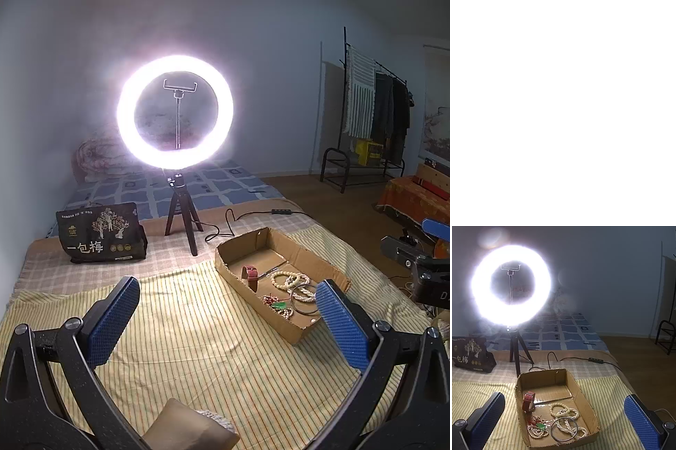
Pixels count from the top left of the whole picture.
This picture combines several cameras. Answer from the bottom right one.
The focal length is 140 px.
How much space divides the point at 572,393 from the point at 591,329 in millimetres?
807

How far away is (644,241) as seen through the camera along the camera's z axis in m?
1.451

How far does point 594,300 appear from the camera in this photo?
5.851ft

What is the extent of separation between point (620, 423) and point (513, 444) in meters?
0.296

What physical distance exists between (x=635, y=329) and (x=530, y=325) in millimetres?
1542

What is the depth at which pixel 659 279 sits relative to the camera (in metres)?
1.662

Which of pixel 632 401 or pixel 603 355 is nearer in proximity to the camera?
pixel 632 401

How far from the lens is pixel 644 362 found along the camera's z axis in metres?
1.341

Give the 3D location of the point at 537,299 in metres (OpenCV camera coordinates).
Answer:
(-0.092, -0.133, 0.482)

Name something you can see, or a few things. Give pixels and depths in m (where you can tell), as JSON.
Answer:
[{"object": "ring light tripod", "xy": [515, 352]}, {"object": "dark bag", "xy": [471, 358], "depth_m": 0.521}, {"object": "striped blanket", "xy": [473, 399], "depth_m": 0.387}, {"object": "upright red watch", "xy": [528, 401], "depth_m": 0.346}, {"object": "steel bangle", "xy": [564, 432]}, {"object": "cardboard box", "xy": [587, 413], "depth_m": 0.340}]

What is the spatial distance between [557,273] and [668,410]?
1.769m

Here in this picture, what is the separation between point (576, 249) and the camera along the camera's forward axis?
4.984 feet

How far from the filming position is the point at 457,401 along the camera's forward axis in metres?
0.361

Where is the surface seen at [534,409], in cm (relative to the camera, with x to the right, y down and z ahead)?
(-8.7, 20.8, 38.1)

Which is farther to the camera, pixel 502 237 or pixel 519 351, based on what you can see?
pixel 502 237

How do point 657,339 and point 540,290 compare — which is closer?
point 540,290

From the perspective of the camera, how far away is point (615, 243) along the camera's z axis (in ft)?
4.889

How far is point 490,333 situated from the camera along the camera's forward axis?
0.988 metres
